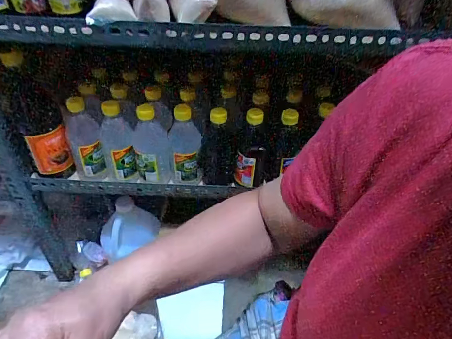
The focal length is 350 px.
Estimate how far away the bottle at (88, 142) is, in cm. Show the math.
Edge pixels: (76, 95), (90, 179)
Real span ≈ 15.8 cm
Span in the image = √((90 - 76)² + (179 - 95)²) = 85 px
Distance from the camera = focal length × real span / span in the image = 350 × 15.8 / 85 = 65.1 cm
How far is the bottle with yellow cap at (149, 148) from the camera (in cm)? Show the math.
Edge pixels: (143, 103), (158, 183)
Real span ≈ 14.8 cm
Span in the image = √((158 - 143)² + (183 - 103)²) = 81 px
Distance from the camera = focal length × real span / span in the image = 350 × 14.8 / 81 = 64.0 cm
